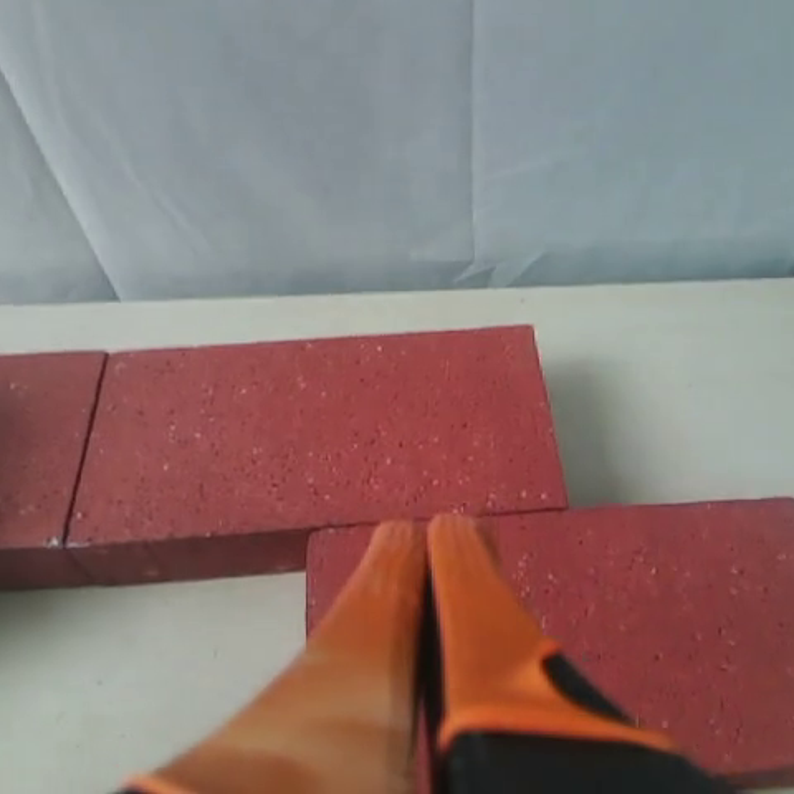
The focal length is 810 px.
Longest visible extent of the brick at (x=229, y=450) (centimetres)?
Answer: 23.2 cm.
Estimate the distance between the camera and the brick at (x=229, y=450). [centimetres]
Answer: 40.9 cm.
